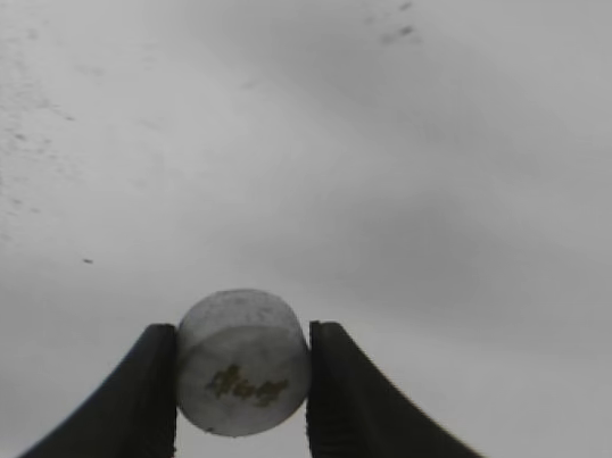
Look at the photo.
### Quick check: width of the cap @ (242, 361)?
Looks like 3 cm.

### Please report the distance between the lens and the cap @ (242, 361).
I'd estimate 11 cm.

